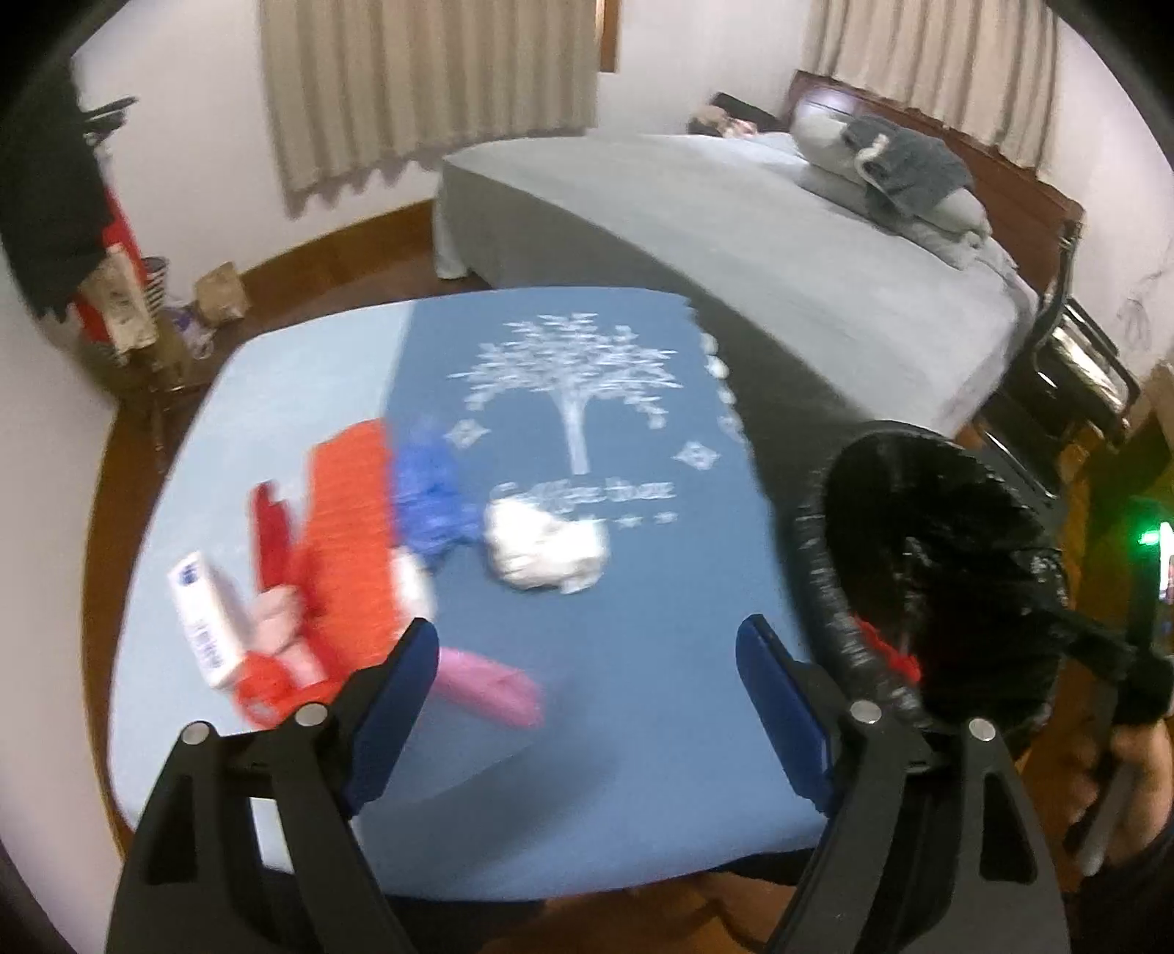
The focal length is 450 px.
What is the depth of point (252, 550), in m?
0.289
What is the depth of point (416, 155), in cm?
151.8
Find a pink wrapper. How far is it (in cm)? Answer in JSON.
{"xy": [488, 686], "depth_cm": 21.7}
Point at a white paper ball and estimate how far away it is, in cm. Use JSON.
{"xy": [547, 547], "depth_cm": 26.4}
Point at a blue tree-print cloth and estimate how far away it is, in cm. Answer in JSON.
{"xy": [624, 734], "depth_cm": 23.6}
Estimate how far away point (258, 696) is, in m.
0.180
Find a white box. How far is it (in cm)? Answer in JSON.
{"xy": [209, 624], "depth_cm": 19.8}
